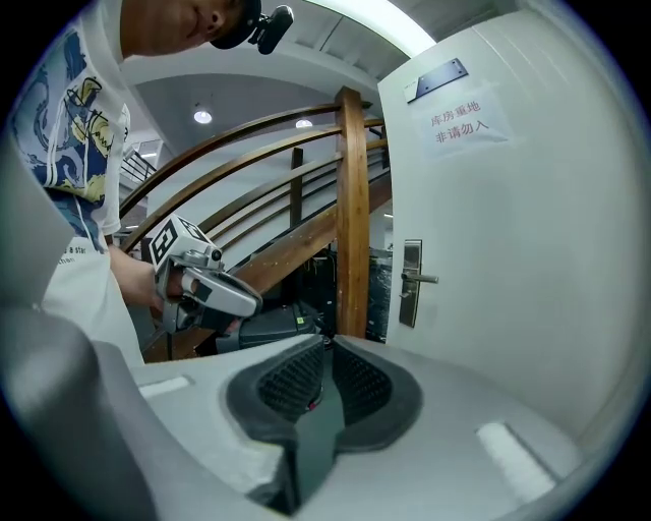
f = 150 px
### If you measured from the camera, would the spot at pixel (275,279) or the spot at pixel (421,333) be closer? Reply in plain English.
The spot at pixel (421,333) is nearer the lens.

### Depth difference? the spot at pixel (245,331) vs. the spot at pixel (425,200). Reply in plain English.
Something like 22.5 centimeters.

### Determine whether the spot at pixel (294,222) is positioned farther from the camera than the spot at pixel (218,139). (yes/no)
Yes

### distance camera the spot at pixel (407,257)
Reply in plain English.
About 52.3 centimeters.

